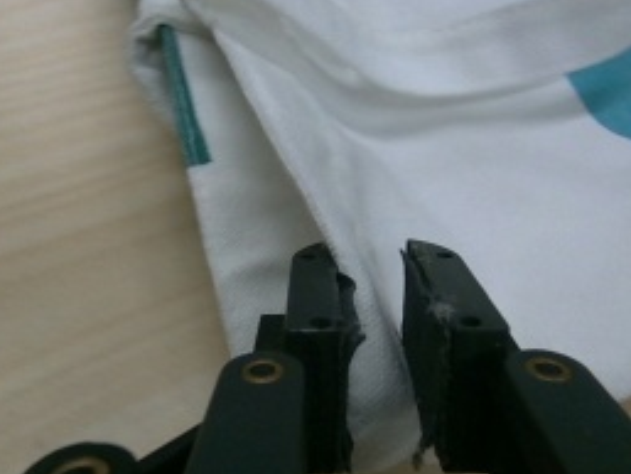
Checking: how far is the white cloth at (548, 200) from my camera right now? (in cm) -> 17.2 cm
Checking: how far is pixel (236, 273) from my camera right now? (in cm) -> 11.7 cm
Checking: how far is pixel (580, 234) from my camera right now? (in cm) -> 16.5 cm
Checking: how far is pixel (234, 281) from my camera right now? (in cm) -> 11.7 cm
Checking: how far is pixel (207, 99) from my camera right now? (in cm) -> 15.3 cm
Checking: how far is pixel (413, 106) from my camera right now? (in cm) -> 17.8 cm
